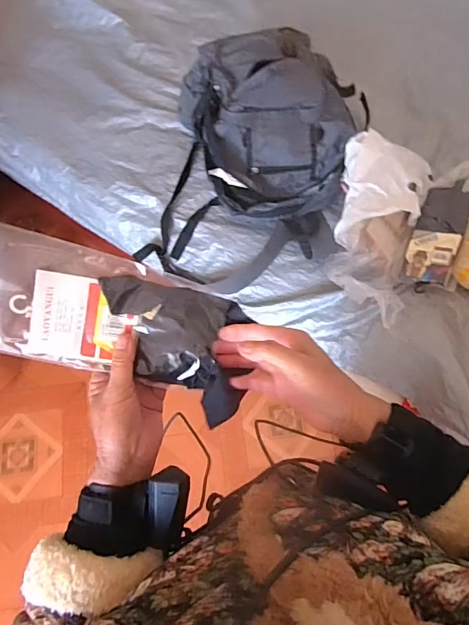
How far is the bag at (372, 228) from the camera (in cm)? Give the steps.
Edges: (395, 143), (357, 302)
True size ≈ 29.0 cm
Size in pixels = √((395 − 357)² + (302 − 143)²) = 163 px
Focal length ≈ 450 px
Depth = focal length × true size ÷ size in pixels = 450 × 29.0 ÷ 163 = 80.1 cm
